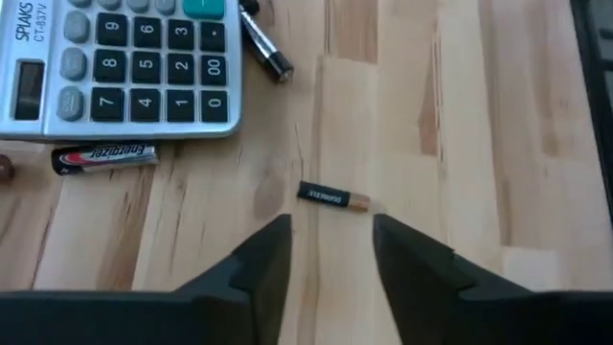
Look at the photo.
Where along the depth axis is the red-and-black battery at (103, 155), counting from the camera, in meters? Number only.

0.163

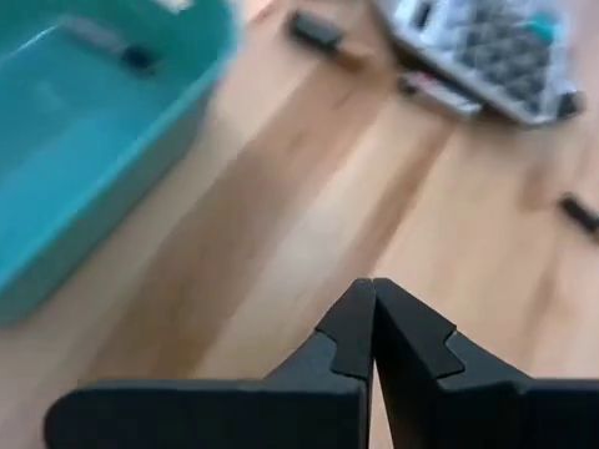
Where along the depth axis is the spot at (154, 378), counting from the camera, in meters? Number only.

0.169

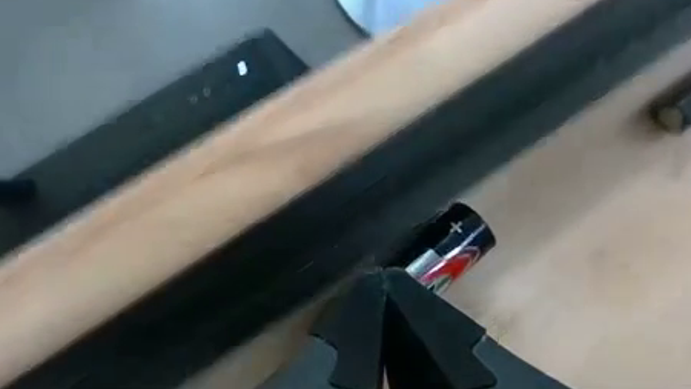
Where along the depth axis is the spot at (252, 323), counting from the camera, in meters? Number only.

0.092

